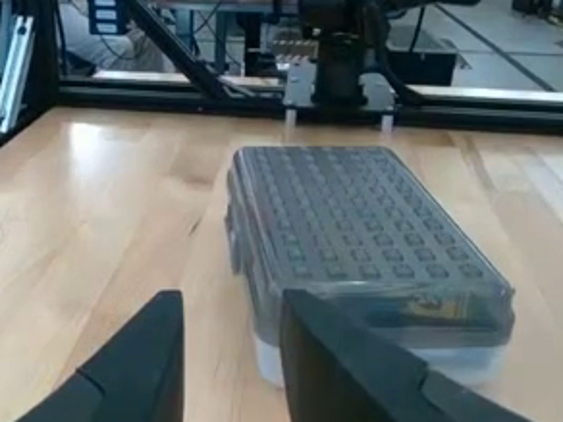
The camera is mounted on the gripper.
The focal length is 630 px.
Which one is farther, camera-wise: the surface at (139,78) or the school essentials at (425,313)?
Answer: the surface at (139,78)
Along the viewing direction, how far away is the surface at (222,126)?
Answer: 72.9cm
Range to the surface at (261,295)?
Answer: 31.6cm
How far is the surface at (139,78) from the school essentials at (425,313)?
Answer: 61.7cm
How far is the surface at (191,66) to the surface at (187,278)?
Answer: 40.1cm
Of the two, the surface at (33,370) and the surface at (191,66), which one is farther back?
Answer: the surface at (191,66)
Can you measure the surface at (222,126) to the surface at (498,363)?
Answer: 46.6cm
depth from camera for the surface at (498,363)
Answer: 33.8cm
